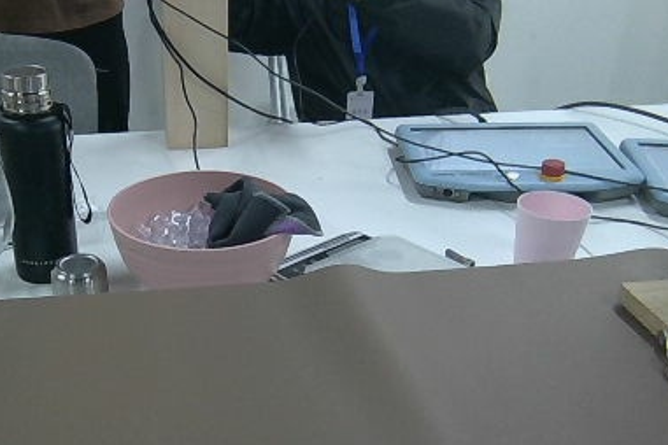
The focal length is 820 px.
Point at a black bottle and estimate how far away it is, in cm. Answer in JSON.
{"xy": [32, 128], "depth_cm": 81.5}
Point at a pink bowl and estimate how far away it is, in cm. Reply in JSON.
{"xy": [162, 267], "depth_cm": 77.2}
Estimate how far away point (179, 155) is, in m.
1.242
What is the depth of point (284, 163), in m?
1.211
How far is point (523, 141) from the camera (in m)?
1.193
